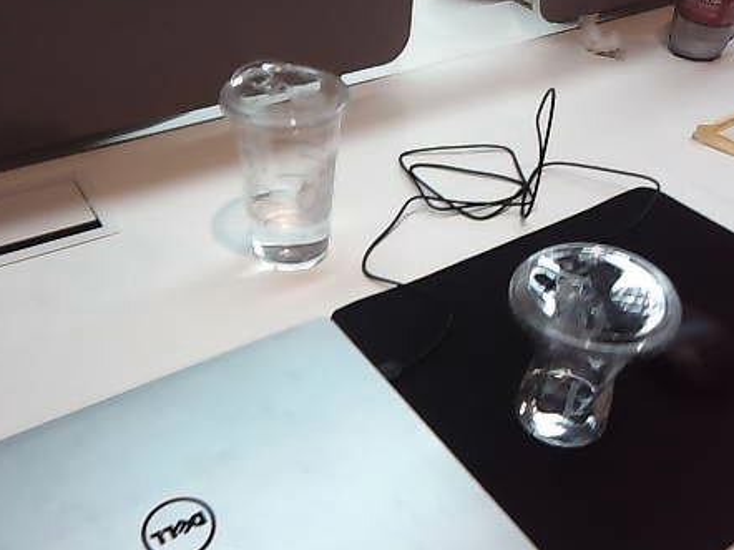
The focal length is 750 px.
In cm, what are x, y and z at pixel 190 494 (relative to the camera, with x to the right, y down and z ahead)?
(-10.1, 12.6, 42.5)

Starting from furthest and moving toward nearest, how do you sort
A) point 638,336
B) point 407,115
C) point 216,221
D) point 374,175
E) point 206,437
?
point 407,115
point 374,175
point 216,221
point 206,437
point 638,336

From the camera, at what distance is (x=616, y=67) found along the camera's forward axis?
3.139ft

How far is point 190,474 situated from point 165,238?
27.1 centimetres

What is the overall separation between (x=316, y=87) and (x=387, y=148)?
0.747 ft

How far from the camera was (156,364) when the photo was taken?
532 mm

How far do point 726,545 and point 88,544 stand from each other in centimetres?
35.4

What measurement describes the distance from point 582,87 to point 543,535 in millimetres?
617

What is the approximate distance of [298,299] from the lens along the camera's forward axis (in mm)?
592

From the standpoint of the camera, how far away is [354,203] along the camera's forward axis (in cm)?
70.3

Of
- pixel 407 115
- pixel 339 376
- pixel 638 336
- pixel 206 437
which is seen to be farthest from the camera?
pixel 407 115

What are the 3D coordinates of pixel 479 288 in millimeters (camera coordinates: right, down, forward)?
(89, 11, 605)

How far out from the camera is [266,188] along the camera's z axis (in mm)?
569

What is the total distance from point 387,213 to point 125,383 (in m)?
0.289

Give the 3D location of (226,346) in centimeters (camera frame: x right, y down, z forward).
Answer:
(-10.3, 5.3, 54.9)

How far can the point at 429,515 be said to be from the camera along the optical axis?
423 millimetres

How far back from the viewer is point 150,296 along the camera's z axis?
59.0cm

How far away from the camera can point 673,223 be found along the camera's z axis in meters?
0.684

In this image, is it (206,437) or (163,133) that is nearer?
(206,437)

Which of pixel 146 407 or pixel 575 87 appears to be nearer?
pixel 146 407

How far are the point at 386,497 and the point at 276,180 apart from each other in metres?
0.250

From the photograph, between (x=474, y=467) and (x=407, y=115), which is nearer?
(x=474, y=467)

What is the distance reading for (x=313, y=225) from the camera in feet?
1.958
